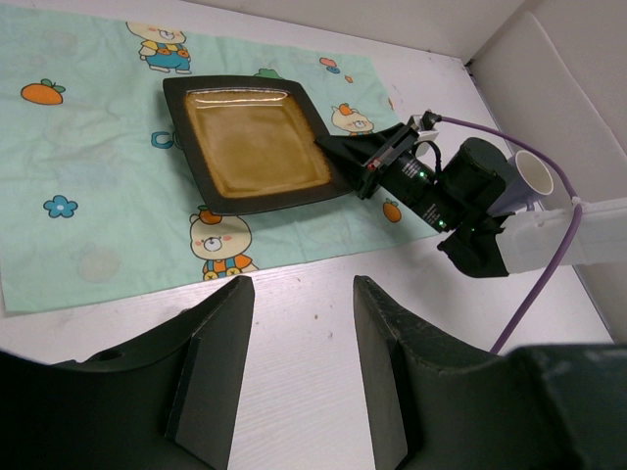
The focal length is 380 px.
Operator: hey which is further back, point [184, 51] or the white cup near [534, 175]
Robot: The white cup near [534, 175]
Operator: hey which is further back, point [331, 326] or point [265, 65]
Robot: Point [265, 65]
Operator: hey which is further back, point [138, 347] or point [329, 88]
Robot: Point [329, 88]
